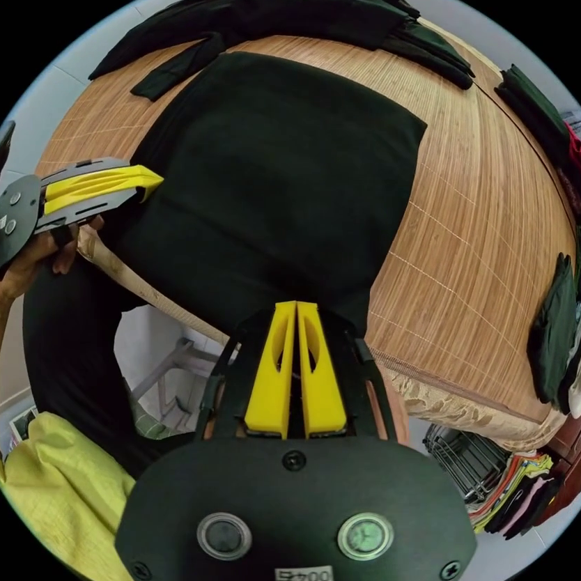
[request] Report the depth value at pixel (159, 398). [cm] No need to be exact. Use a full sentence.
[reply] Pixel (159, 398) appears at a camera distance of 84 cm.
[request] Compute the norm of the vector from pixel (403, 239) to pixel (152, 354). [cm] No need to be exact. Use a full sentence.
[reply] From pixel (403, 239) to pixel (152, 354) it is 134 cm.
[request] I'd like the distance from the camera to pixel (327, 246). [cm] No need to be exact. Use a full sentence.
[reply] The camera is separated from pixel (327, 246) by 20 cm.
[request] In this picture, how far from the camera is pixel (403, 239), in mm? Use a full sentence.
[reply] The z-distance from the camera to pixel (403, 239) is 235 mm.
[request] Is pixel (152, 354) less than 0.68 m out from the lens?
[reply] Nope
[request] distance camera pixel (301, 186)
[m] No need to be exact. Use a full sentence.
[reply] The z-distance from the camera to pixel (301, 186) is 0.19 m.
